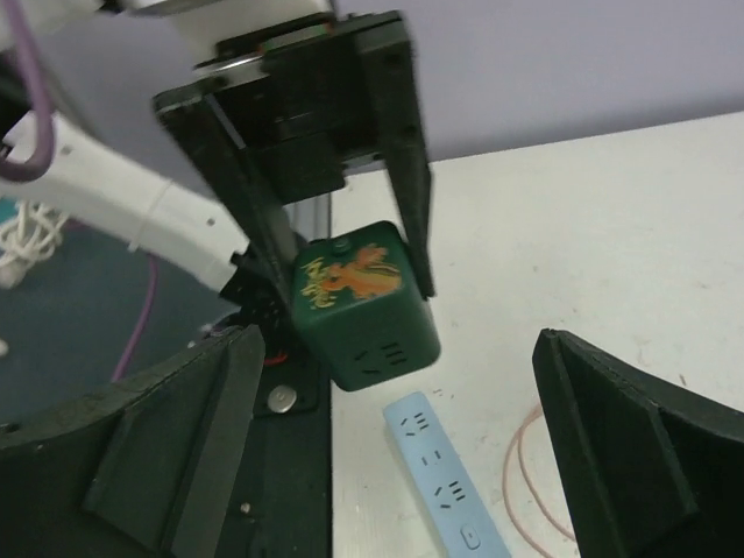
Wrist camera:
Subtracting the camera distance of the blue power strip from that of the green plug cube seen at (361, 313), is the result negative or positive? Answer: Negative.
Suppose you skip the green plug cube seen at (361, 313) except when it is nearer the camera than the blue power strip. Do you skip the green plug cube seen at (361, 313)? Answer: No.
